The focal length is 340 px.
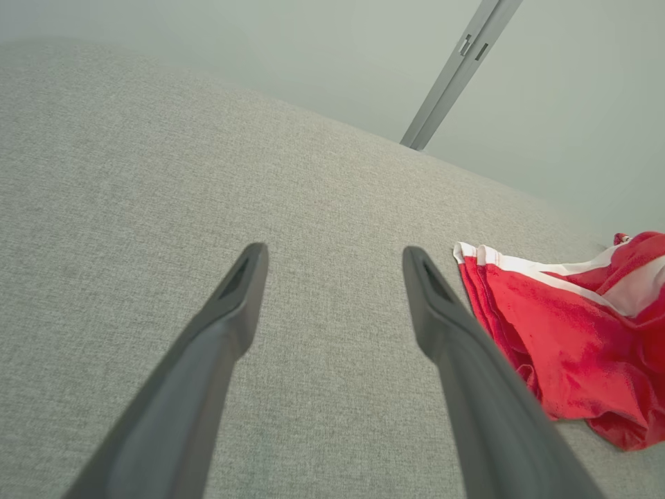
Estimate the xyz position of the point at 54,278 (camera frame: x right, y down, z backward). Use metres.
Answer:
(-0.145, 0.016, -0.170)

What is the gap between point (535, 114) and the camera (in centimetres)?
77.1

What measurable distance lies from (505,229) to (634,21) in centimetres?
63.5

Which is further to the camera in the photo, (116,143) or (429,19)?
(429,19)

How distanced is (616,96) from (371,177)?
0.764 meters

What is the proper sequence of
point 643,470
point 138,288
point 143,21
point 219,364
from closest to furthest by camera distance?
point 219,364 → point 138,288 → point 643,470 → point 143,21

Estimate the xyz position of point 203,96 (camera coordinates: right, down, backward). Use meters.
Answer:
(-0.131, -0.155, -0.334)

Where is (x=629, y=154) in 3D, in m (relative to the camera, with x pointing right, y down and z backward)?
(0.756, -0.243, -0.848)

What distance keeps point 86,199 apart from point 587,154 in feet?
3.427

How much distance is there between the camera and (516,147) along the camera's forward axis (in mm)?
830

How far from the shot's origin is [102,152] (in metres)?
0.233

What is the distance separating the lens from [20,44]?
0.284m

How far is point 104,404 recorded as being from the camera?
0.149m

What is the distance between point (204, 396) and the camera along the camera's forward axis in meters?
0.067

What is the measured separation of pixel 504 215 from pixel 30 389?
45.6 cm

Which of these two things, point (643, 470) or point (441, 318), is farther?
point (643, 470)

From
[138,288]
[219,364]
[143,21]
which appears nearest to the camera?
[219,364]

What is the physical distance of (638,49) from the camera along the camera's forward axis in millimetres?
675

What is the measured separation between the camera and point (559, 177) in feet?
2.935

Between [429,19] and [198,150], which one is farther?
[429,19]

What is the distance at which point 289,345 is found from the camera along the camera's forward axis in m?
0.201

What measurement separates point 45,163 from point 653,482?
494 mm

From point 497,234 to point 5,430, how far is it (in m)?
0.412
